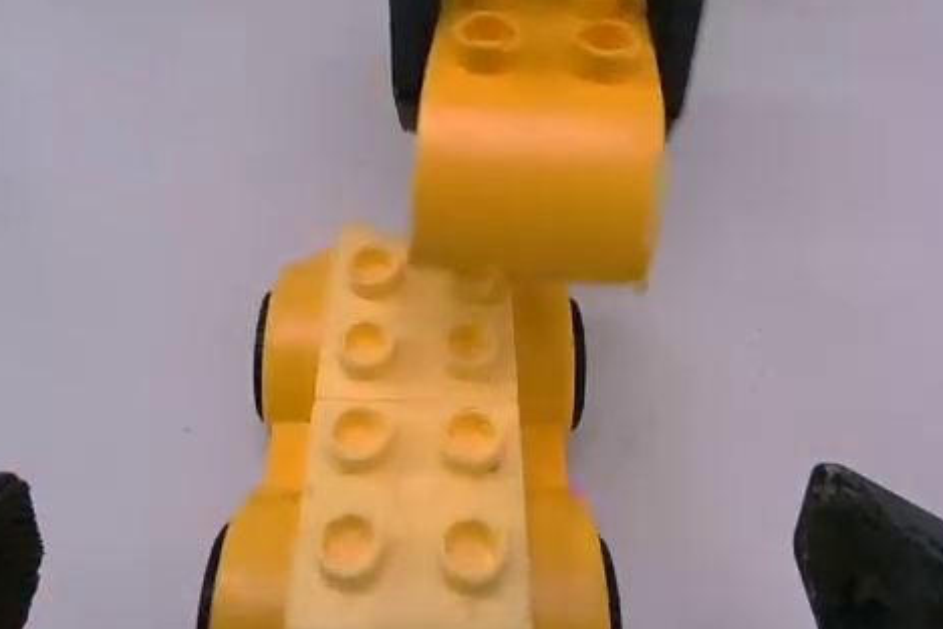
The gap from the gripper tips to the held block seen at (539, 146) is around 4.8 centimeters.
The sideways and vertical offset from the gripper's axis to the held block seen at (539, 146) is 1.6 centimeters right and 3.8 centimeters up.
